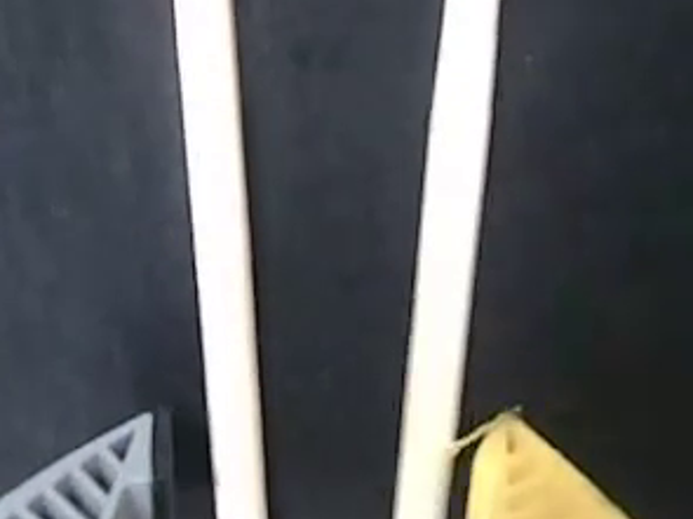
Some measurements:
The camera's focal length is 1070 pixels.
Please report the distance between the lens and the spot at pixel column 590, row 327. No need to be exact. 12 centimetres
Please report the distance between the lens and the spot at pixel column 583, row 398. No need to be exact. 12 centimetres
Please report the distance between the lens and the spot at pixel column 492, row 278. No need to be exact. 12 centimetres
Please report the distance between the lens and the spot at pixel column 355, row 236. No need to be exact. 12 centimetres
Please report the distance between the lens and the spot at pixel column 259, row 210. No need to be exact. 12 centimetres
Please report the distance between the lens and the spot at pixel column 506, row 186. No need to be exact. 12 centimetres
